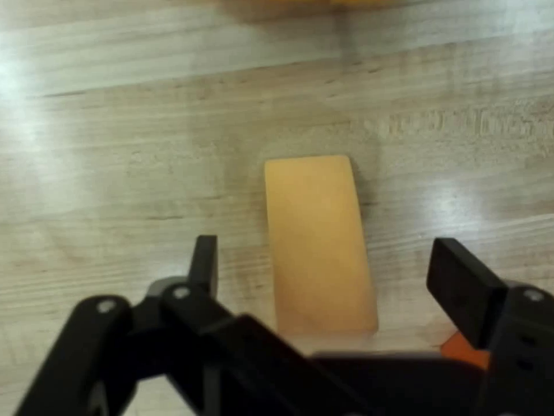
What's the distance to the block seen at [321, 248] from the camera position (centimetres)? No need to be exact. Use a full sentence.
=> The depth at the block seen at [321, 248] is 16 centimetres.
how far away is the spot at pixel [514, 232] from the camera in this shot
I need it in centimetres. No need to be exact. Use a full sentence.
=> The distance from the camera to the spot at pixel [514, 232] is 21 centimetres.
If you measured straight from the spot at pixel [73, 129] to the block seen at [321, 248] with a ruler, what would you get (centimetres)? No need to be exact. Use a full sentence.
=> Taking depth into account, the spot at pixel [73, 129] and the block seen at [321, 248] are 12 centimetres apart.
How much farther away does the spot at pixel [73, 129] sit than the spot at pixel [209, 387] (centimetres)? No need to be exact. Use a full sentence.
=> Subtracting the depth of the spot at pixel [209, 387] from that of the spot at pixel [73, 129] gives 9 centimetres.
